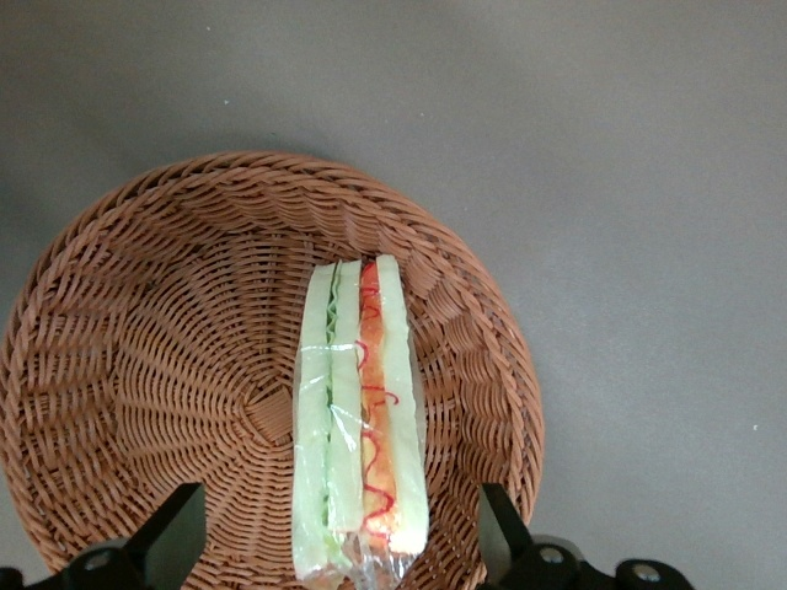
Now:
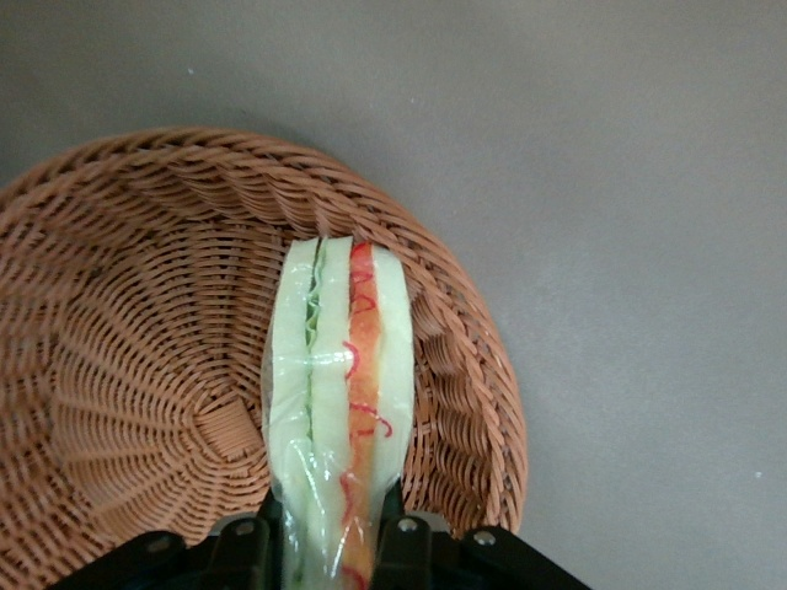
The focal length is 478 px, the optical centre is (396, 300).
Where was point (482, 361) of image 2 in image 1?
[498, 335]
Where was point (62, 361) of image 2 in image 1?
[123, 367]
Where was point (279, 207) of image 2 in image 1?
[311, 215]
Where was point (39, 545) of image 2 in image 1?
[114, 531]
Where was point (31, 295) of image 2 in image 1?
[97, 308]
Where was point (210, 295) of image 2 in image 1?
[253, 297]
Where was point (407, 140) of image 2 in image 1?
[418, 149]
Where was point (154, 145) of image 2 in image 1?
[205, 169]
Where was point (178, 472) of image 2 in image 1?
[232, 459]
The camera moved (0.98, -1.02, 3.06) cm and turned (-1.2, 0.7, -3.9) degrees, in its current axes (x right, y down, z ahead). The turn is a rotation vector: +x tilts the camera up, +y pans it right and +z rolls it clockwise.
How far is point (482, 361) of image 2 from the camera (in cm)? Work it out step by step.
Same point in image 1: (498, 335)
Lens distortion: small
Without the rotation = (498, 335) rotated by (1.2, -0.7, 3.9) degrees = (490, 332)
Parallax in y = 332 - 361 = -29 px
Pixels from centre = 332 - 300 = 32 px
Depth = (focal length * move down - pixels from centre * move ahead) / parallax = (478 * (-1.02) - 32 * 3.06) / (-29) = (-487.56 - 97.92) / (-29) = -585.48 / (-29) = 20.2 cm
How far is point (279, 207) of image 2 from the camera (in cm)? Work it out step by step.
Same point in image 1: (311, 215)
Lens distortion: small
Without the rotation = (311, 215) rotated by (1.2, -0.7, 3.9) degrees = (311, 199)
Parallax in x = 311 - 279 = 32 px
Pixels from centre = 311 - 396 = -85 px
Depth = (focal length * move right - pixels from centre * move ahead) / parallax = (478 * 0.98 - (-85) * 3.06) / 32 = (468.44 - (-260.1)) / 32 = 728.54 / 32 = 22.8 cm
